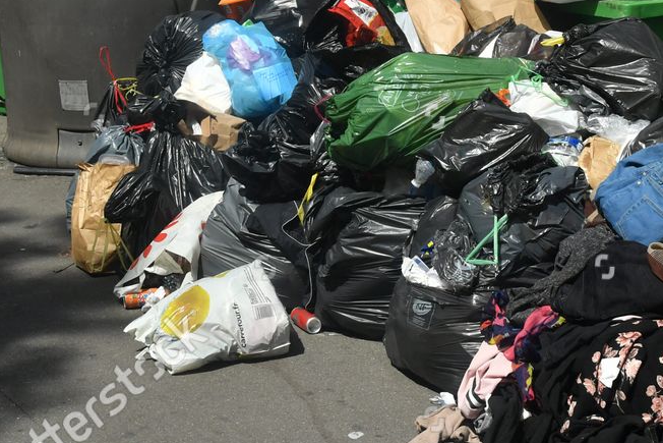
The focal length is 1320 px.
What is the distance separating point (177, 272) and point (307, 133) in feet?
2.64

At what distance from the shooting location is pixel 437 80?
5325 millimetres

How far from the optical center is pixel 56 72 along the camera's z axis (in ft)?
25.0

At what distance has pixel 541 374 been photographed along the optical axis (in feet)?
13.4

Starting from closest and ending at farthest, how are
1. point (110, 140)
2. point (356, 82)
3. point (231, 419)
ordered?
1. point (231, 419)
2. point (356, 82)
3. point (110, 140)

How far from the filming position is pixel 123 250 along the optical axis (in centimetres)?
607

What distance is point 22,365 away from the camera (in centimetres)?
518

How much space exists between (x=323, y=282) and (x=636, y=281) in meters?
1.56

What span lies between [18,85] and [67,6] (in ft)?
2.12

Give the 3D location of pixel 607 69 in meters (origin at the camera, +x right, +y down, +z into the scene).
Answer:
(1.13, -0.62, 5.35)

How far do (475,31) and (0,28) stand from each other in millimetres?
3132

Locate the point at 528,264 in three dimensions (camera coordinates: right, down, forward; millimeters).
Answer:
(687, 150, 4618)

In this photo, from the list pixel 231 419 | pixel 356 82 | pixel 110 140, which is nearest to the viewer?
pixel 231 419

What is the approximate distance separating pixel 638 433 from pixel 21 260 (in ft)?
11.4

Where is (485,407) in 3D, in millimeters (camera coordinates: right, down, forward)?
(505, 606, 4364)

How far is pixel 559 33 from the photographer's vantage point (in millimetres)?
6083

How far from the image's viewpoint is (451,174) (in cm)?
498

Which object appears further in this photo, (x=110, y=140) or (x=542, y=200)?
(x=110, y=140)

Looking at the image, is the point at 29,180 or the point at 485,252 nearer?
the point at 485,252

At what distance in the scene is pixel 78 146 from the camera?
7.78 m

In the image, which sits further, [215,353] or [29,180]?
[29,180]

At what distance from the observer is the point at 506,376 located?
433 cm

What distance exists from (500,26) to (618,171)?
1712 mm
